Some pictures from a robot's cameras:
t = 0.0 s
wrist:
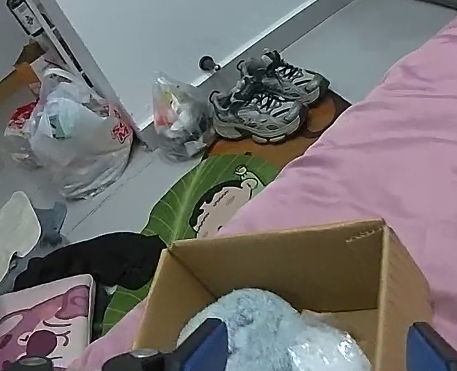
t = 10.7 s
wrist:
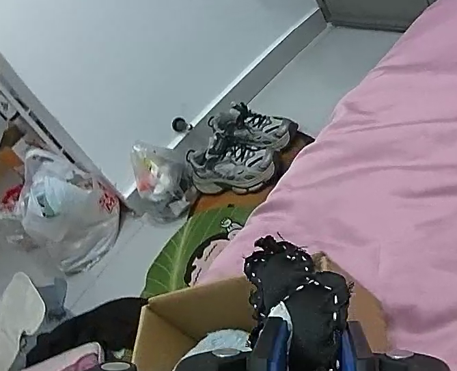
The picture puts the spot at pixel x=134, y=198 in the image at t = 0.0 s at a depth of 52.0in.
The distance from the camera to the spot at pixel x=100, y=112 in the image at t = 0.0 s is 52.3in.
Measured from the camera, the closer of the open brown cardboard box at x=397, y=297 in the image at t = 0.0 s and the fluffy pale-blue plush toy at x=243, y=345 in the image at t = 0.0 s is the open brown cardboard box.
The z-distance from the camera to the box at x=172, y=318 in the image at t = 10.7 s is 15.1in.
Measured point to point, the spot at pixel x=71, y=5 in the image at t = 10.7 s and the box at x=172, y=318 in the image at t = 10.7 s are 42.1in apart.
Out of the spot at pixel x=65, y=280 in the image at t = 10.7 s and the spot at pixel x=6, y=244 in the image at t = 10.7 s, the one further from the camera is the spot at pixel x=6, y=244 in the image at t = 10.7 s.
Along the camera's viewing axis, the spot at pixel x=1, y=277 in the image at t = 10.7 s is 66.2in out.
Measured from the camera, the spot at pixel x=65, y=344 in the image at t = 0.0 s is 37.8in away.
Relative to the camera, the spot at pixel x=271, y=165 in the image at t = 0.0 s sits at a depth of 46.4in.
